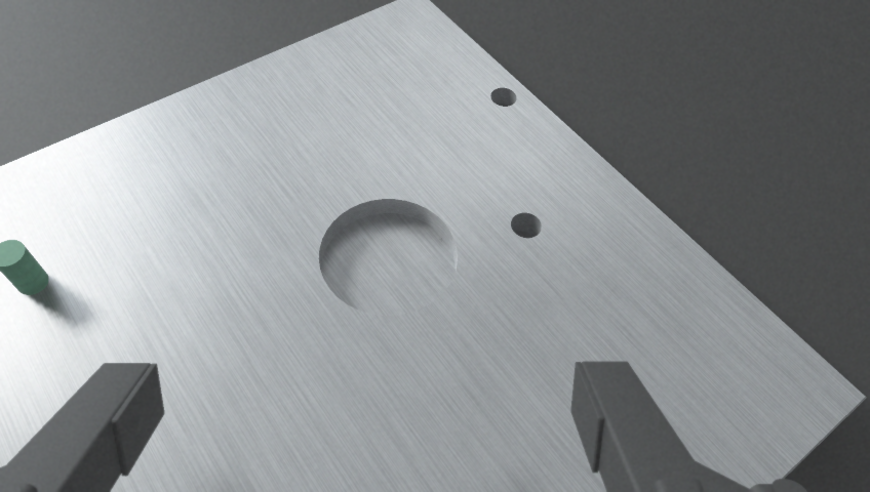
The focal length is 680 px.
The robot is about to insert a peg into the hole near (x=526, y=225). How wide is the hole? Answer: Roughly 1.0 cm
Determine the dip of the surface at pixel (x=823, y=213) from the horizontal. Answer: Roughly 0 degrees
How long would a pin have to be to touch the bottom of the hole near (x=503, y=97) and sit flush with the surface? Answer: Roughly 0.8 cm
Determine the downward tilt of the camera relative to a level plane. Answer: Roughly 57 degrees
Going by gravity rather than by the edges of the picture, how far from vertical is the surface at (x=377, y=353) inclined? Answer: Roughly 90 degrees
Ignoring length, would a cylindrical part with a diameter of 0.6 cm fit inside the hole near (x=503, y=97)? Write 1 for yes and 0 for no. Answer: 1
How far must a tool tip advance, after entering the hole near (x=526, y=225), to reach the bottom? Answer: Roughly 1.0 cm
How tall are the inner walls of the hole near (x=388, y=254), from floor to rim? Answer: Roughly 0.8 cm
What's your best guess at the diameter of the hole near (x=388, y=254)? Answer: Roughly 4.2 cm
